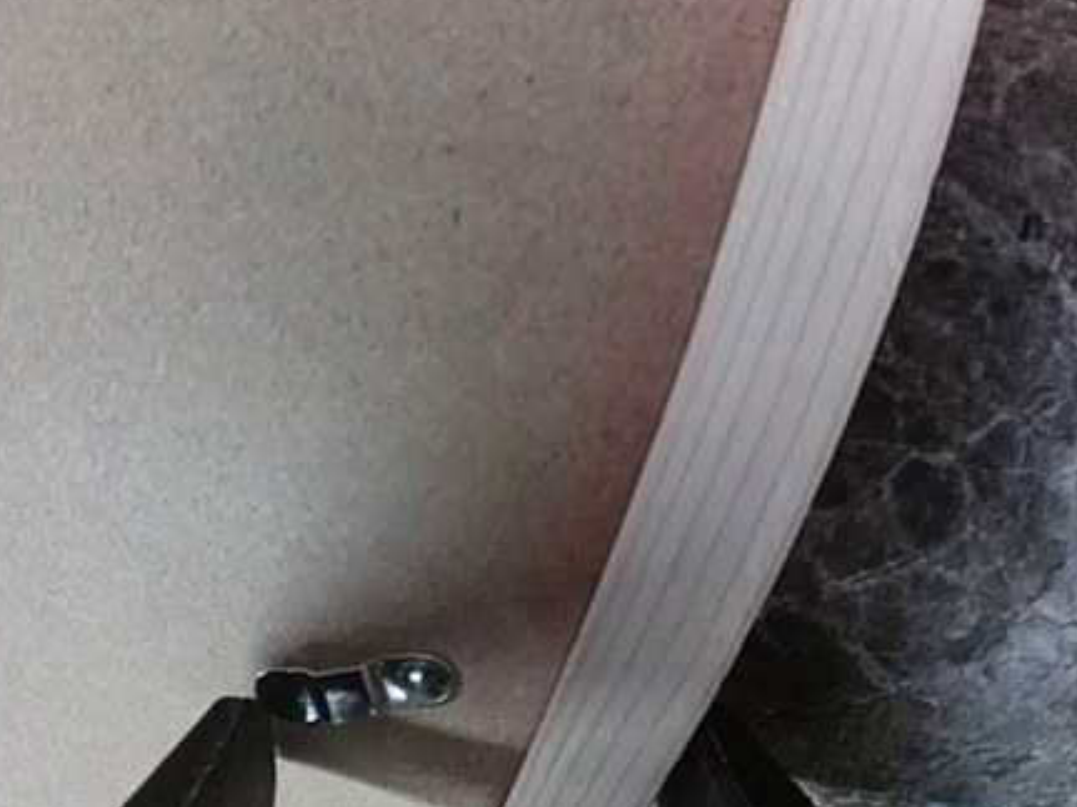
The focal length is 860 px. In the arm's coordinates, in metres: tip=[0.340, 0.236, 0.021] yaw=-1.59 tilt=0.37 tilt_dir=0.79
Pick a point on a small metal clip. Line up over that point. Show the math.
Small metal clip: pixel (378, 688)
Spot straight below the gripper: (471, 731)
Gap right in the image ~ -0.011 m
Gap up in the image ~ 0.005 m
Image right, in the arm's axes = (cos(yaw), sin(yaw)) = (cos(-1.59), sin(-1.59)) = (-0.019, -1.000)
Image up, in the arm's axes = (-sin(yaw), cos(yaw)) = (1.000, -0.019)
Move = gap right * image right + gap up * image up = -0.011 * (-0.019, -1.000) + 0.005 * (1.000, -0.019) = (0.005, 0.011) m
New position = tip + move = (0.340, 0.236) + (0.005, 0.011) = (0.345, 0.247) m
Length of the move = sqrt(0.005**2 + 0.011**2) = 0.012 m
Lined up before the move (within 0.02 m)? 0.012 < 0.02, so yes
